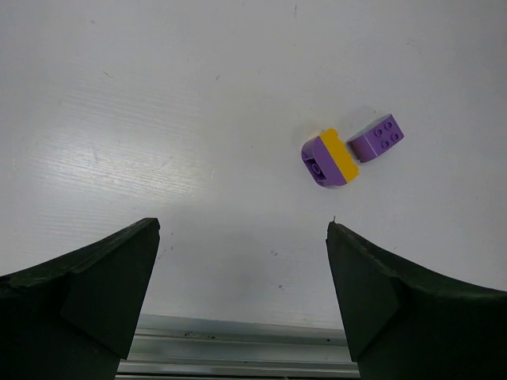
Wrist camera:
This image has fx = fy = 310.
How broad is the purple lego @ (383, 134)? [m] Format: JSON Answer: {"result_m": 0.034}
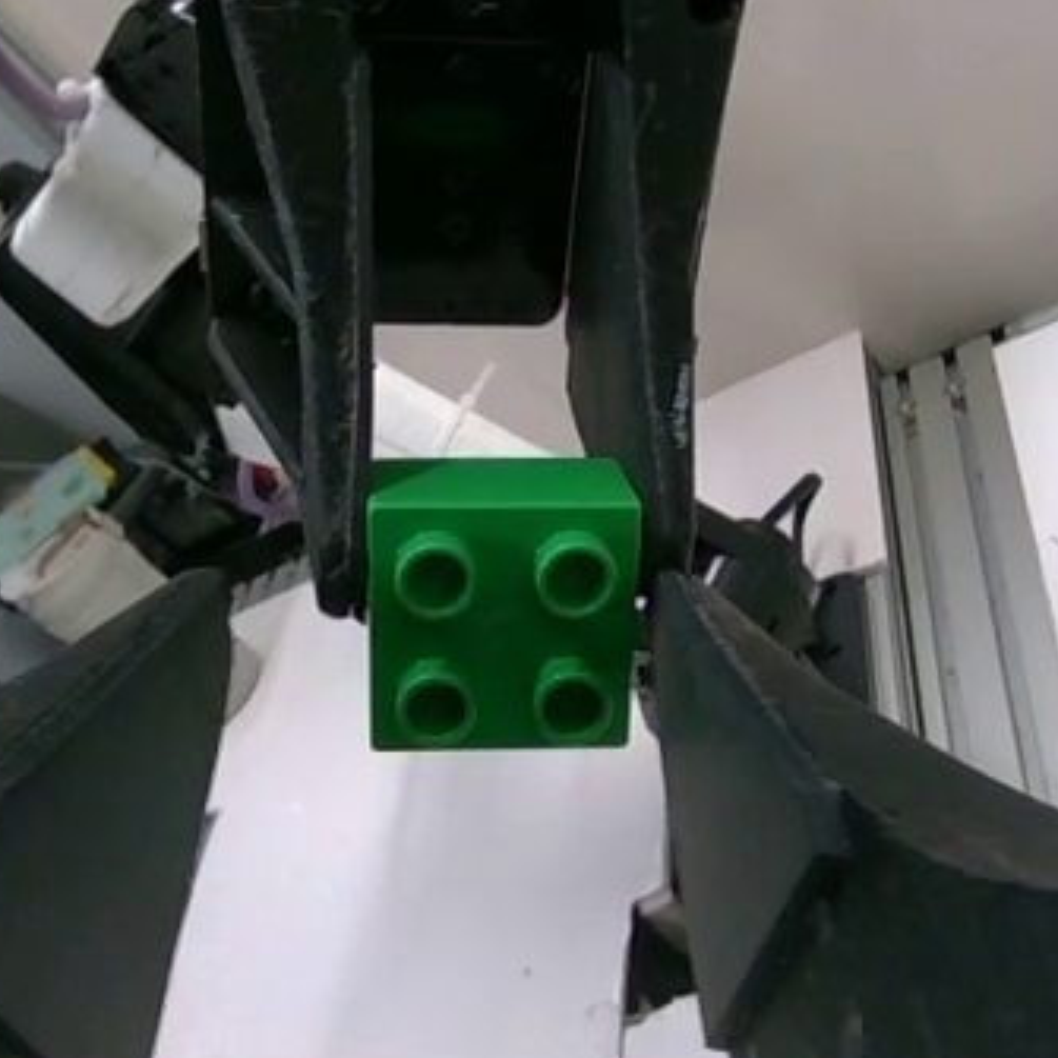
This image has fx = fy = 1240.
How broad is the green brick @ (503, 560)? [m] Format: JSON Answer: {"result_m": 0.030}
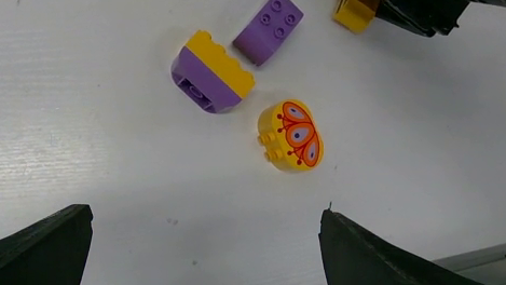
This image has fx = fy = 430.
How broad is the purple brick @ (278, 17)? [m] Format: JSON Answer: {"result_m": 0.031}
